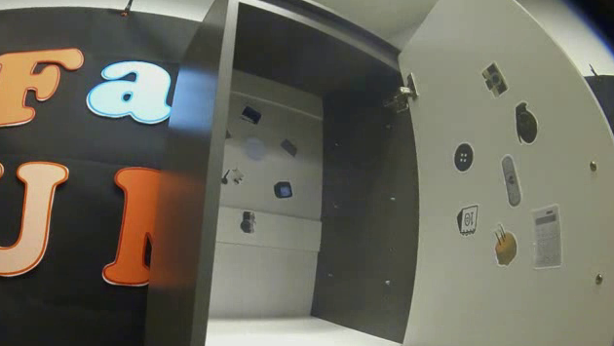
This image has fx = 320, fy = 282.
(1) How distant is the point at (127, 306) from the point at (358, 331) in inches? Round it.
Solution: 20 in.
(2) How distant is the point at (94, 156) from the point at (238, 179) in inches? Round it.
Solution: 14 in.
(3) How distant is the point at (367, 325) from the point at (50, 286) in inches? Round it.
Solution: 26 in.
